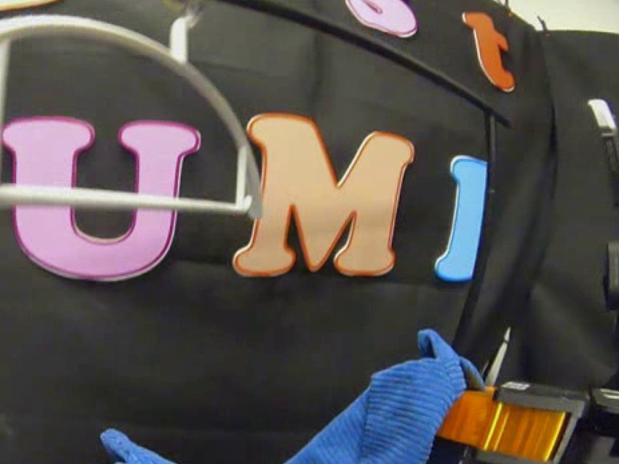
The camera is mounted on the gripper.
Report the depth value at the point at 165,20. 0.596 m
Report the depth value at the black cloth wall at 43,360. 0.508 m
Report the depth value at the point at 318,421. 0.731 m
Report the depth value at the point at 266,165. 0.656 m
